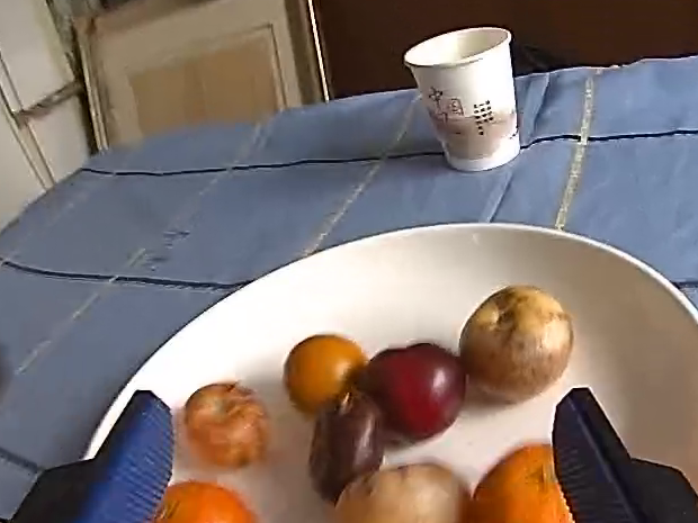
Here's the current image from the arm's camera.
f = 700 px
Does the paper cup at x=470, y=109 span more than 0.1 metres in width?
Nope.
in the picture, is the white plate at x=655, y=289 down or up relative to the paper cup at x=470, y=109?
Down.
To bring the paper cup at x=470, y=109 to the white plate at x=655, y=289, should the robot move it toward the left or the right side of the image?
Right.
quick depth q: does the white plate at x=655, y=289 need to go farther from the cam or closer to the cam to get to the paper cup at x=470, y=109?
Farther.
